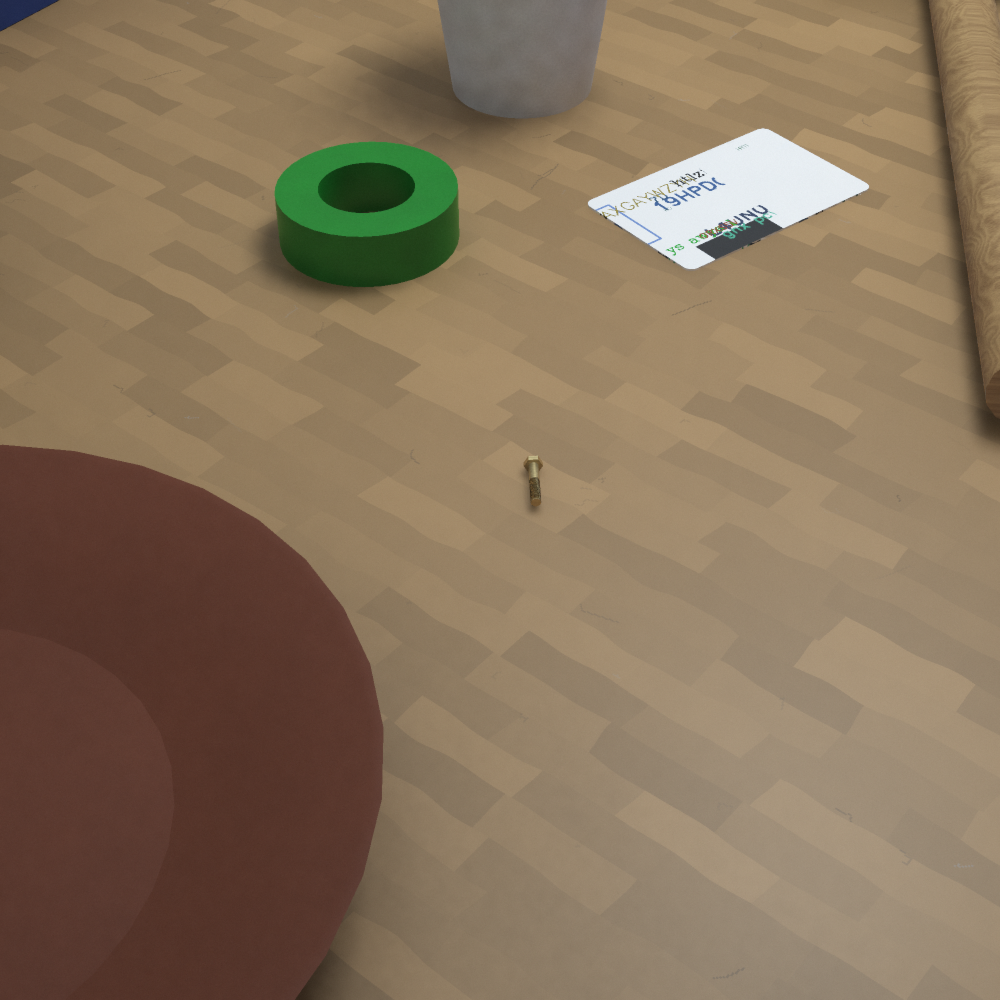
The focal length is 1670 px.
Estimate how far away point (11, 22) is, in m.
0.680
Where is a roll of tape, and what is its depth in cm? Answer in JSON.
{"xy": [367, 237], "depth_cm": 52.5}
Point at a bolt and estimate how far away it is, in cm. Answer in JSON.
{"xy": [534, 478], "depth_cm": 46.0}
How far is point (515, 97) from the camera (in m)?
0.614
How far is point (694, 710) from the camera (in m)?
0.401
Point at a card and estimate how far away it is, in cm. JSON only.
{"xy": [727, 198], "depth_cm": 57.6}
